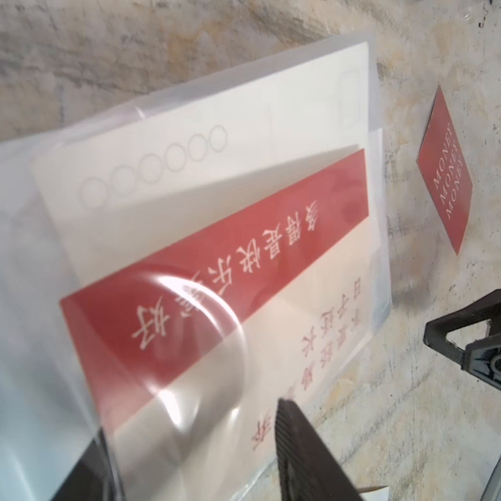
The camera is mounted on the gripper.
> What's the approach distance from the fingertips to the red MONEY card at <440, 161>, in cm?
approx. 25.4 cm
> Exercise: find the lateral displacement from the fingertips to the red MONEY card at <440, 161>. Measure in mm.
right 223 mm
